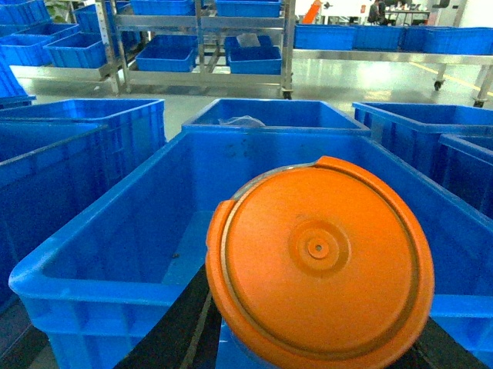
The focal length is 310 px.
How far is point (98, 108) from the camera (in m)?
1.000
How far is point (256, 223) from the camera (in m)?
0.066
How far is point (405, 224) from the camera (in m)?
0.065
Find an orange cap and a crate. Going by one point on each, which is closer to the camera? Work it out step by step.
Orange cap: at (320, 278), depth ≈ 6.3 cm
Crate: at (408, 128), depth ≈ 62.1 cm
Compare the depths: 6.3 < 62.1
Closer: orange cap
